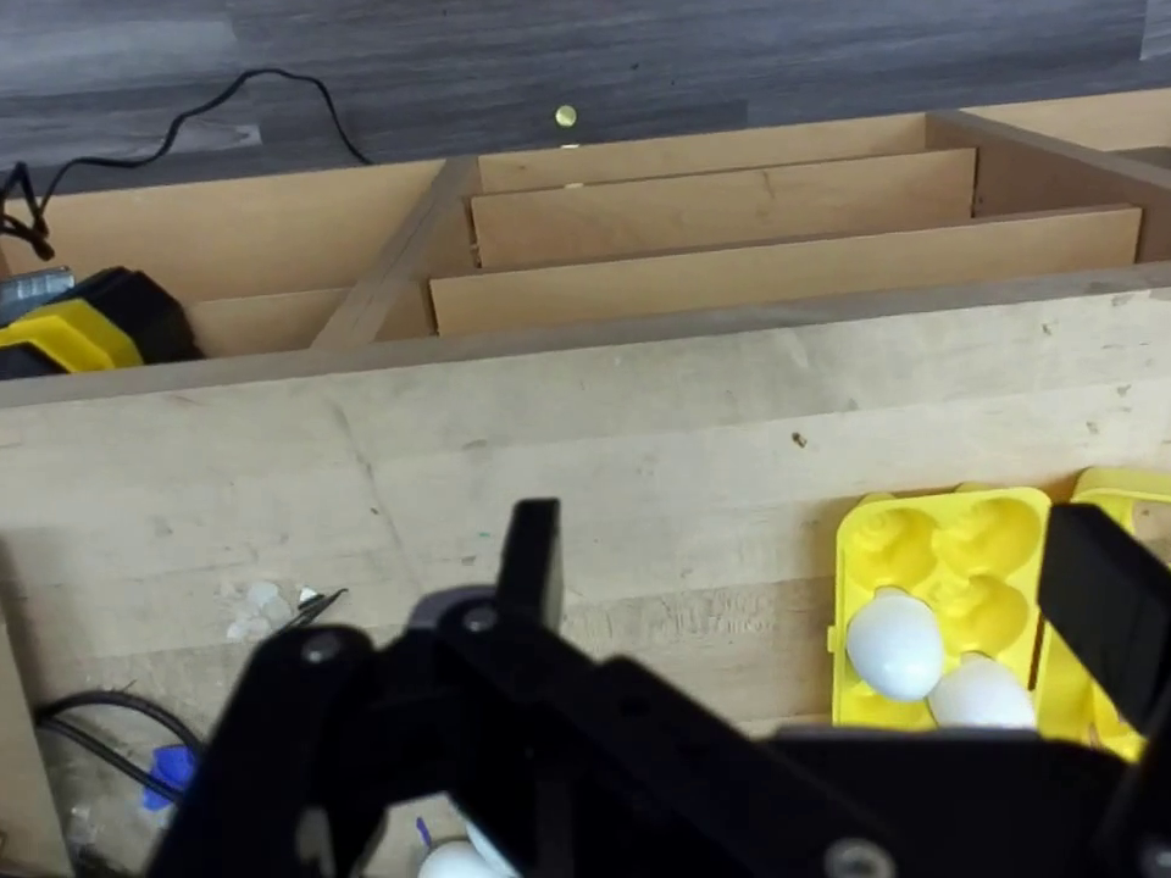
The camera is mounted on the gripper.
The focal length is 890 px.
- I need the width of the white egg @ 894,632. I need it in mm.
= 47
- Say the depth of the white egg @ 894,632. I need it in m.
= 0.42
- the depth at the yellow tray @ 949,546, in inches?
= 17
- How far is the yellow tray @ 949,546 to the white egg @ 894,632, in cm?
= 6
